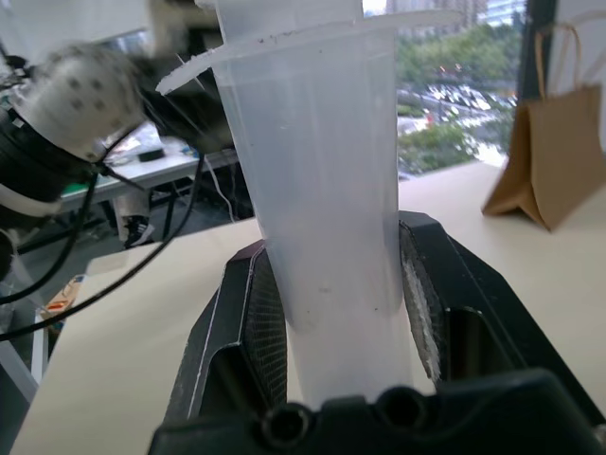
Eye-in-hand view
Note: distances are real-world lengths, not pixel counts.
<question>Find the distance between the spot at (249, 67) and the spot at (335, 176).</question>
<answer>27 millimetres or so.</answer>
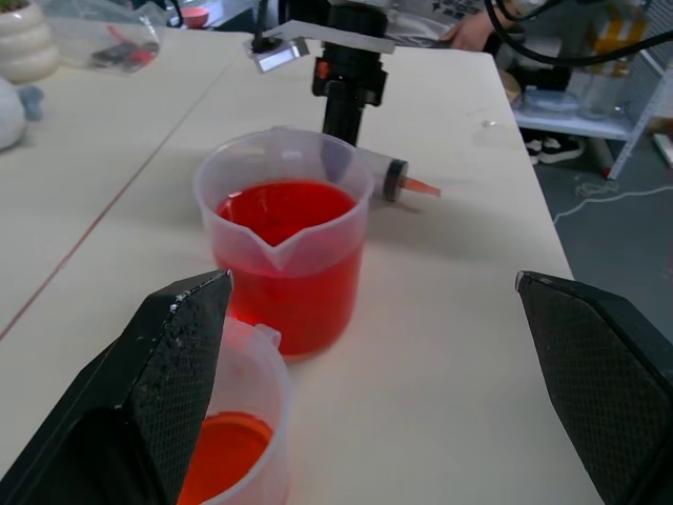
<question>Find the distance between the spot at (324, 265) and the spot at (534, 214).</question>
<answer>245 millimetres or so.</answer>
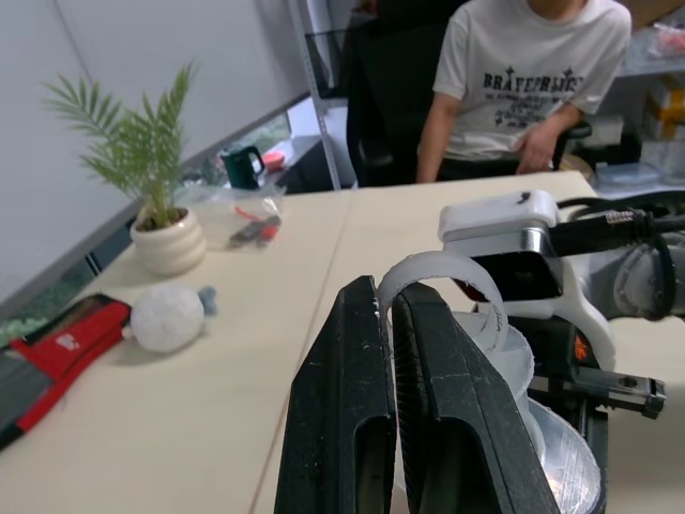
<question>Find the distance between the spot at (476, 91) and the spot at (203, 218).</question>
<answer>815 millimetres or so.</answer>
